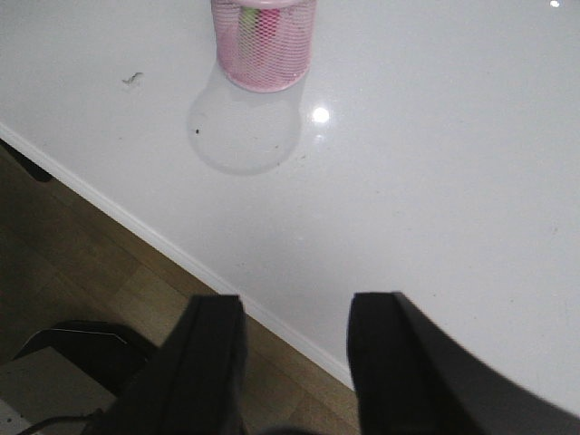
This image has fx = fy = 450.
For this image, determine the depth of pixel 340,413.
Around 0.970 m.
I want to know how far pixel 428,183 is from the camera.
Around 0.357 m.
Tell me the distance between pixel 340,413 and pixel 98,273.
Around 0.644 m.
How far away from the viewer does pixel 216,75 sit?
Around 0.385 m.
